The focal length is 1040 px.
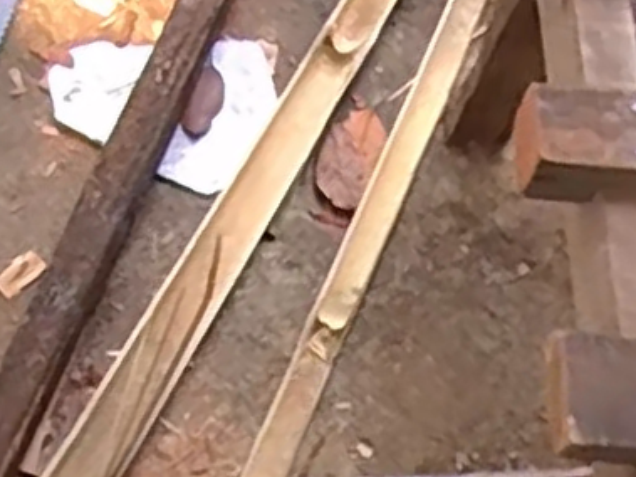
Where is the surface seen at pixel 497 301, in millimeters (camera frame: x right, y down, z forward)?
(153, 53, 930)

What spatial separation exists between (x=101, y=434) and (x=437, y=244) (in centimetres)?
34.1

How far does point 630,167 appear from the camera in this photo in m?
0.627

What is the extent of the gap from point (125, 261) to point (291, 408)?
193 mm

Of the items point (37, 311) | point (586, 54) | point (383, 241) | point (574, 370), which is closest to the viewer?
point (574, 370)

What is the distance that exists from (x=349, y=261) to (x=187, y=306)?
0.485 ft

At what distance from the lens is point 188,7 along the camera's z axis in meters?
0.938

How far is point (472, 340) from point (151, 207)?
0.984ft

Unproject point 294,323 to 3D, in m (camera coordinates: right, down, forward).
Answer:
(-0.021, 0.072, 0.897)

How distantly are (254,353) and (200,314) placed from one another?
0.056 metres

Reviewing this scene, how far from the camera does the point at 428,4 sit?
1.065 metres

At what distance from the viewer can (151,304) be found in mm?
850

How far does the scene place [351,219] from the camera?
36.58 inches

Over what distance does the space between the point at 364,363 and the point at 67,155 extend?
0.327m

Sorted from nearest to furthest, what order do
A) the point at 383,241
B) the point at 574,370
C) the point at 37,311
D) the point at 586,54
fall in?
1. the point at 574,370
2. the point at 586,54
3. the point at 37,311
4. the point at 383,241

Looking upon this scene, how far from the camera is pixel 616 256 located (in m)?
0.624

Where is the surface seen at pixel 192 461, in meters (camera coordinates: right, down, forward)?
(-0.101, 0.176, 0.827)

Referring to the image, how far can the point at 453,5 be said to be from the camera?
1.045m

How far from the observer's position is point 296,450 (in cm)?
83.9

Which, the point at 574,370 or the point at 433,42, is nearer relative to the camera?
the point at 574,370

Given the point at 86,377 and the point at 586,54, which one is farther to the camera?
the point at 86,377

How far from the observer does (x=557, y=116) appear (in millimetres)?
635
